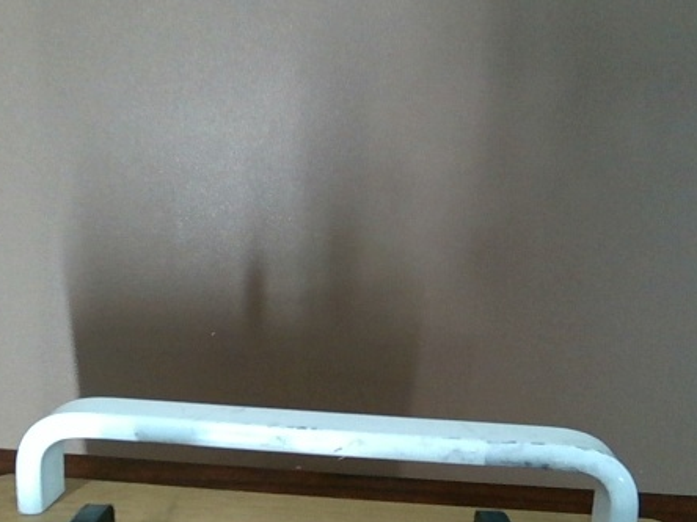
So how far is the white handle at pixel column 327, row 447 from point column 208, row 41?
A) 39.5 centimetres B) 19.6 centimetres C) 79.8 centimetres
B)
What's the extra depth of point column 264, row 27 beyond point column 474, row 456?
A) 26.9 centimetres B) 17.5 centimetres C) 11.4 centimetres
C)
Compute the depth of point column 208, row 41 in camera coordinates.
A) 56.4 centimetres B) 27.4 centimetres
B)
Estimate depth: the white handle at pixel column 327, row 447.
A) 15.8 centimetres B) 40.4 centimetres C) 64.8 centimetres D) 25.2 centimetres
A)
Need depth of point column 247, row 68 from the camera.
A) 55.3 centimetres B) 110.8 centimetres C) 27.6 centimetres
C)
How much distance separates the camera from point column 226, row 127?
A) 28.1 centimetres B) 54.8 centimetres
A)
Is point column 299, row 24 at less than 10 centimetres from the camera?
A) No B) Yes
A)
